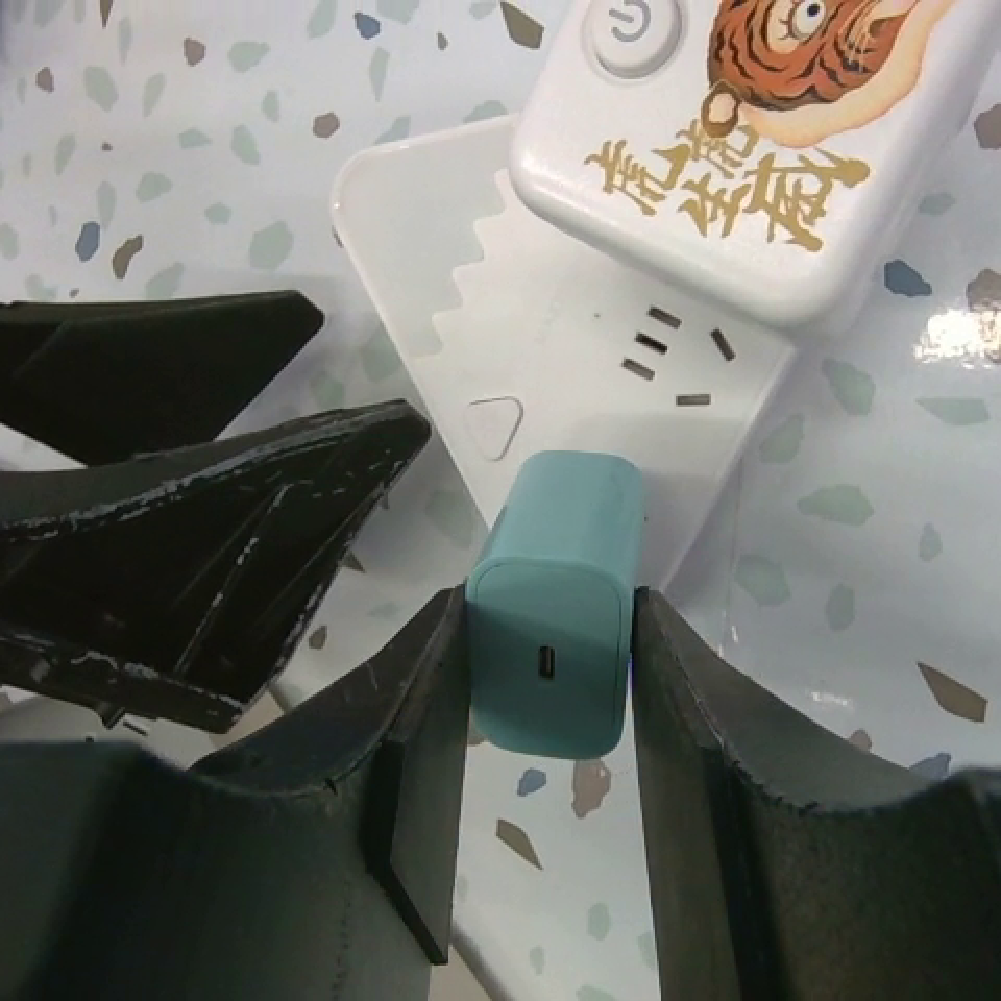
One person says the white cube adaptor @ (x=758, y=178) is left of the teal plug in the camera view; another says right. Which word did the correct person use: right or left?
right
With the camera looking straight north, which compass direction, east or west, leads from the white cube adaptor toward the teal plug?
west
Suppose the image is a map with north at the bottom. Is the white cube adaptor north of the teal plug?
no
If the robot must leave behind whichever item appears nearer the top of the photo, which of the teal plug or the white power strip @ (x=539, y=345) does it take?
the teal plug
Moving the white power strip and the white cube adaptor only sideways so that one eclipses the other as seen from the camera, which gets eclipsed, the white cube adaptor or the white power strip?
the white power strip
